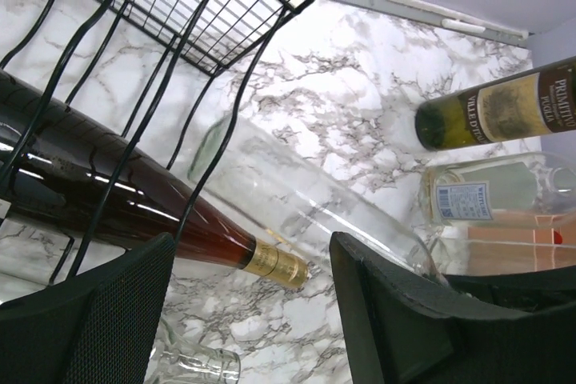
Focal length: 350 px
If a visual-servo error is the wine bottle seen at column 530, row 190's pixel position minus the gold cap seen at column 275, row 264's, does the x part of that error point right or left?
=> right
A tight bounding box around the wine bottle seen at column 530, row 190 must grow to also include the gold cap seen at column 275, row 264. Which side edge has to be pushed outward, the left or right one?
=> left
